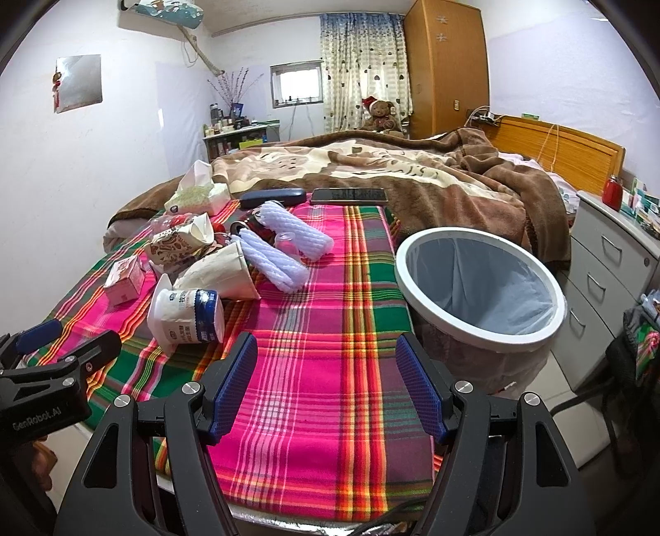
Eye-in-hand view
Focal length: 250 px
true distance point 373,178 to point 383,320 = 600 millimetres.
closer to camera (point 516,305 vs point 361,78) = Point 516,305.
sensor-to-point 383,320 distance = 232 millimetres.
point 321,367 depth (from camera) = 195 millimetres.
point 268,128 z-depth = 2164 millimetres.
